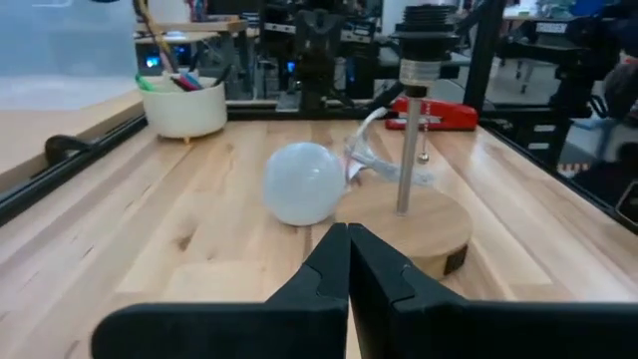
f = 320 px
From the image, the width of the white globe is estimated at 90 millimeters.
